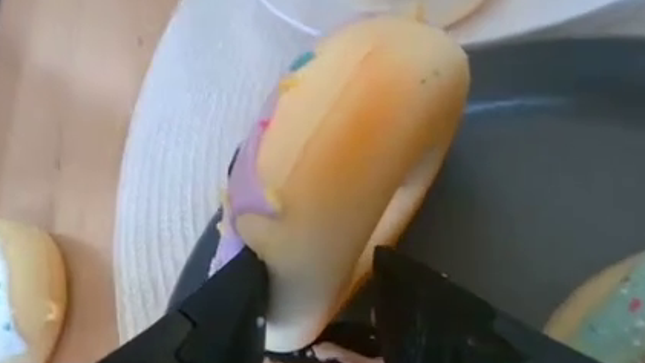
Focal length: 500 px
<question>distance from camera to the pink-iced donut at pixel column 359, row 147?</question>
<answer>9.0 centimetres</answer>
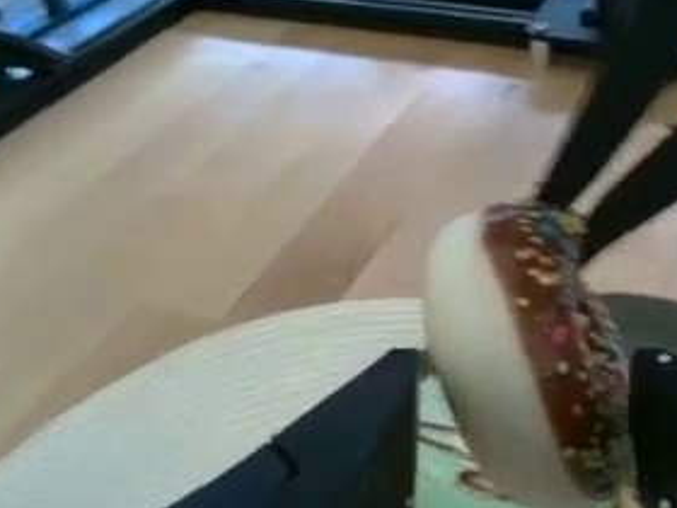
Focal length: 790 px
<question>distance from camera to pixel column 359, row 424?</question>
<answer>8.1 centimetres</answer>
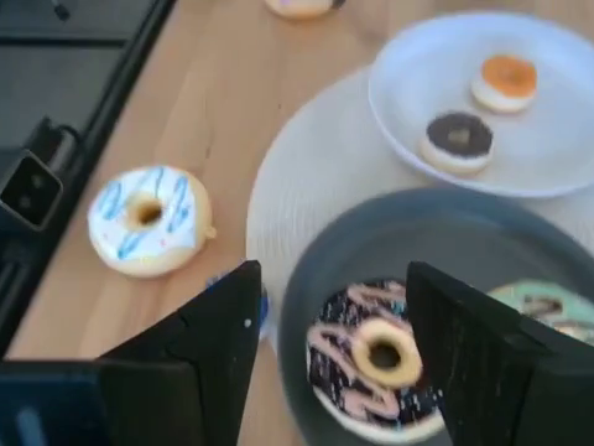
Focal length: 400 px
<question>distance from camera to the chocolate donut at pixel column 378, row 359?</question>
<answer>21.1 centimetres</answer>
